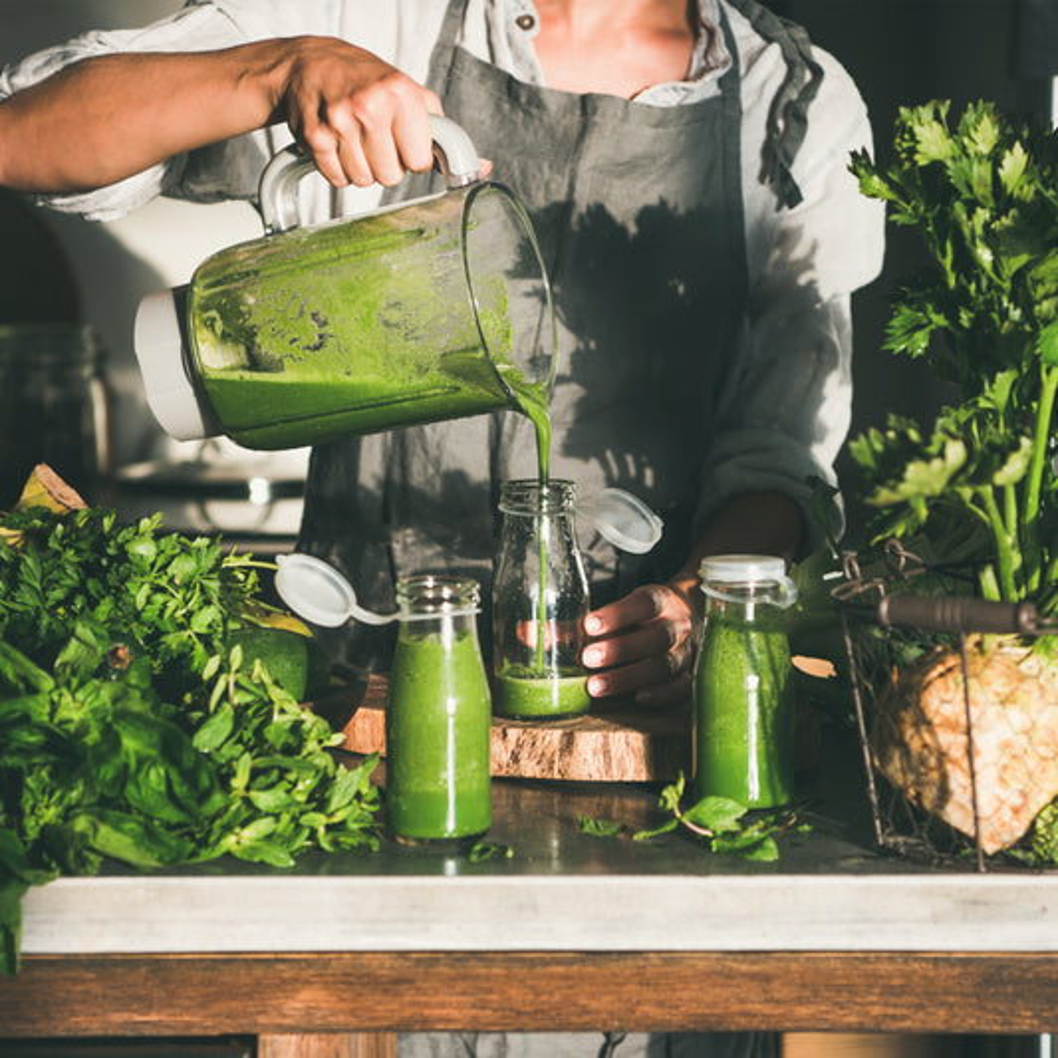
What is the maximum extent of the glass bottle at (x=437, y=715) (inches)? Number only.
5.9
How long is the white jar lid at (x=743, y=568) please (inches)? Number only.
1.9
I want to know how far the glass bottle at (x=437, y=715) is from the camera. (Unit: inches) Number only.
43.4
